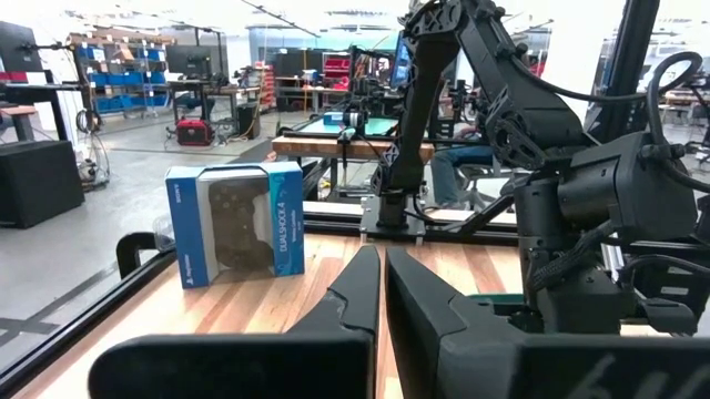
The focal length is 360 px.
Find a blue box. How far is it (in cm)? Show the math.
Pixel: (235, 201)
Endpoints: (172, 227), (302, 221)
Apparent span = sqrt((302 - 172)**2 + (227 - 221)**2) = 130 px
Physical span ~ 17.5 cm
Distance from the camera = focal length * physical span / apparent span = 360 * 17.5 / 130 = 48.5 cm
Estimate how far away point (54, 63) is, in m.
3.416
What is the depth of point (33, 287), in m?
1.758
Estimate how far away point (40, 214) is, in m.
2.441
